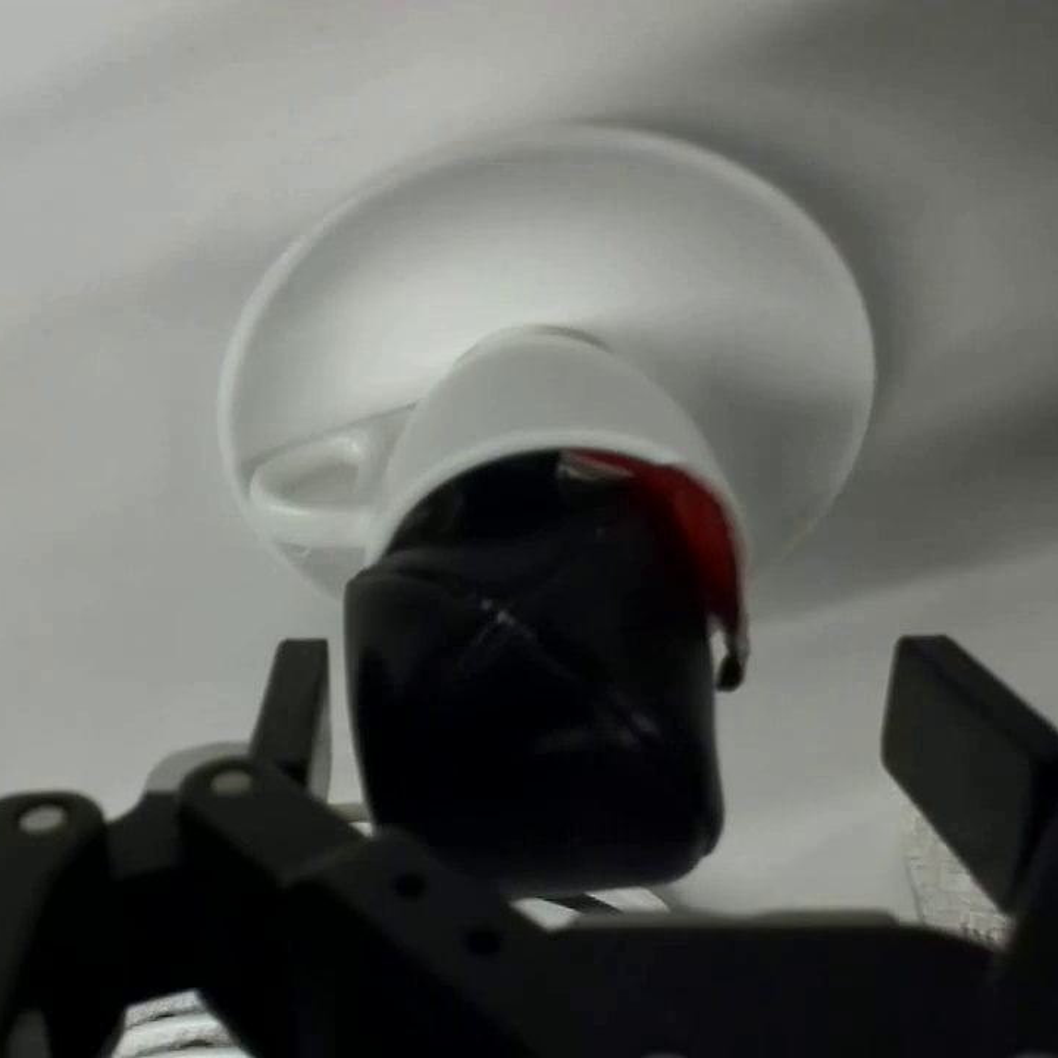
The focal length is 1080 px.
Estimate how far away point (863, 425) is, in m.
0.199
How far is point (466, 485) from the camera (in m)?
0.166
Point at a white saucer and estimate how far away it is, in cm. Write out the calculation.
Pixel: (604, 232)
Edges: (254, 292), (875, 378)
Apparent size = √((875 - 254)² + (378 - 292)²) = 627 px
Physical size ≈ 11.1 cm
Distance from the camera = focal length · physical size / apparent size = 1080 · 11.1 / 627 = 19.1 cm
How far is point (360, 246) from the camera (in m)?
0.181
